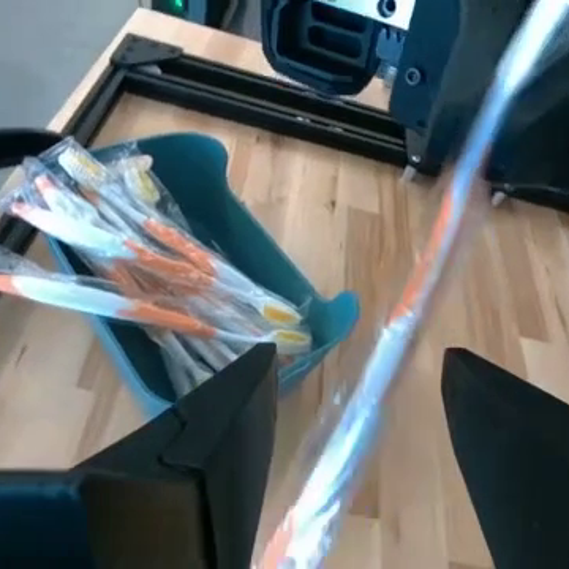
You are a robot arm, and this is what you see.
The move that takes the tool tip to the teal bin at [190, 155], in its own frame, is 10.7cm left, 1.8cm up and 30.0cm forward.
